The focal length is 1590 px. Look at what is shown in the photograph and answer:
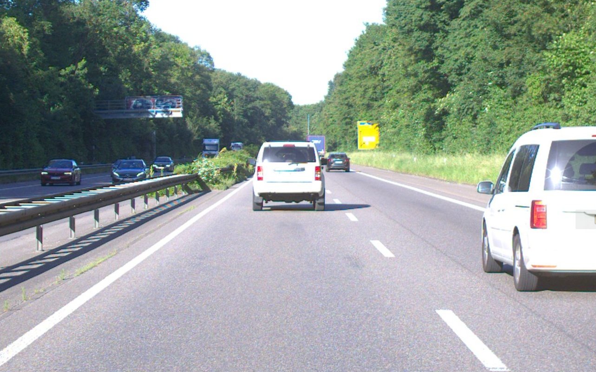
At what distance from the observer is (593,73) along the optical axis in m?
65.4

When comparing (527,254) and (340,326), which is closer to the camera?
(340,326)

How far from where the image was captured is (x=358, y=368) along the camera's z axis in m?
11.4

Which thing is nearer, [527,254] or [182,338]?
[182,338]

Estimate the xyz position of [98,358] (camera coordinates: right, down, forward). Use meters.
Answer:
(-1.47, 1.26, 11.76)

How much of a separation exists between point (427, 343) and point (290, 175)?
25805 millimetres

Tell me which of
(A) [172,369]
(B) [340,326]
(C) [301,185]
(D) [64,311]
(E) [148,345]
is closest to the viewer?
(A) [172,369]

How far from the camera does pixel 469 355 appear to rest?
39.1 ft

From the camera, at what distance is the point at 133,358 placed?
11734 mm

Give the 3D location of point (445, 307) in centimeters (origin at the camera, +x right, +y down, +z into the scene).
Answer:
(146, 120, 1571)

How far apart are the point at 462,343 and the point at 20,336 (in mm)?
3600

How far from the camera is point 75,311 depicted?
1512 cm

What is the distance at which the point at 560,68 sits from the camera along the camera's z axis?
77.5 metres

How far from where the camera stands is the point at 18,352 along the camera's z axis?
12.0 meters

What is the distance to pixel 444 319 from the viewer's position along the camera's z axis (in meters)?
14.7

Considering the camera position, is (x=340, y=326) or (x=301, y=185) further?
(x=301, y=185)

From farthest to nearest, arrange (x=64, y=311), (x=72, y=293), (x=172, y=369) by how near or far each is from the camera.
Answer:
(x=72, y=293) > (x=64, y=311) > (x=172, y=369)

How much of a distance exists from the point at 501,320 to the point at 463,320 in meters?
0.35

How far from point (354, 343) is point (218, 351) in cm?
118

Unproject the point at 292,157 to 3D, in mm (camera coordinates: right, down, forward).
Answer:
(-136, -698, 38987)

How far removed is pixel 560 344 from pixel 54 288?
23.0ft

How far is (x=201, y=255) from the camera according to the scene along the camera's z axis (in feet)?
76.4

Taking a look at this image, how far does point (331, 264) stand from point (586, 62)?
45.0m
